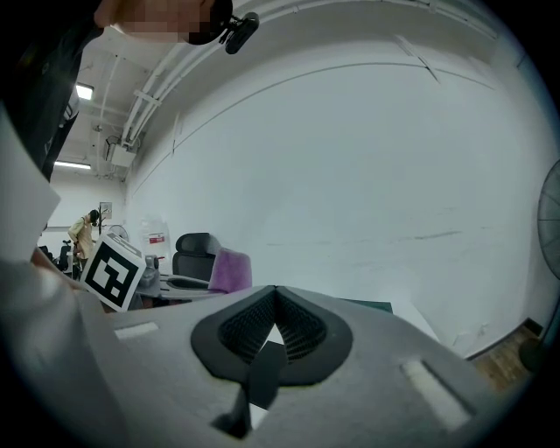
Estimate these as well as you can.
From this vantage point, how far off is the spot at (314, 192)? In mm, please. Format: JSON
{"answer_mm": 600}

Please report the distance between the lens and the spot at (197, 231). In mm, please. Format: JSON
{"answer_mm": 973}

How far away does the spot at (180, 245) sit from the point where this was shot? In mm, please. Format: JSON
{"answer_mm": 889}

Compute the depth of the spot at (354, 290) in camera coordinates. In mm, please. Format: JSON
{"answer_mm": 532}

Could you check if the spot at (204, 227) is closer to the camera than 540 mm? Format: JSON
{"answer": false}

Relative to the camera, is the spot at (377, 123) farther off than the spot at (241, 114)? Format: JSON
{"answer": false}

